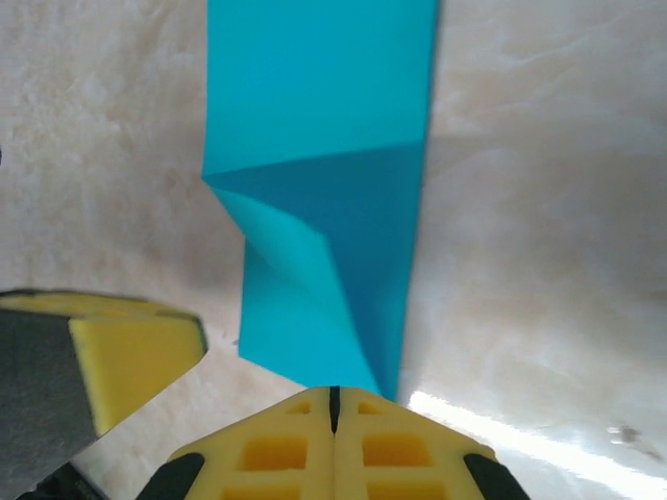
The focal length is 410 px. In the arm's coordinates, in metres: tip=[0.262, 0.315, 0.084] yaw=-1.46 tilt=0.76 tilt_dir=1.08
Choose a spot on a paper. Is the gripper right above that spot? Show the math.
Paper: at (318, 83)
Going straight down, the gripper lands at: (459, 341)
Gap right in the image: about -0.064 m
Gap up in the image: about 0.107 m
Image right, in the arm's axes = (cos(yaw), sin(yaw)) = (cos(-1.46), sin(-1.46)) = (0.111, -0.994)
Image up, in the arm's axes = (-sin(yaw), cos(yaw)) = (0.994, 0.111)
Move = gap right * image right + gap up * image up = -0.064 * (0.111, -0.994) + 0.107 * (0.994, 0.111) = (0.099, 0.075) m
Goal = tip + move = (0.262, 0.315) + (0.099, 0.075) = (0.361, 0.390) m
Length of the move = sqrt(0.099^2 + 0.075^2) = 0.124 m
Lined up (within 0.02 m)? 0.124 >= 0.02, so no
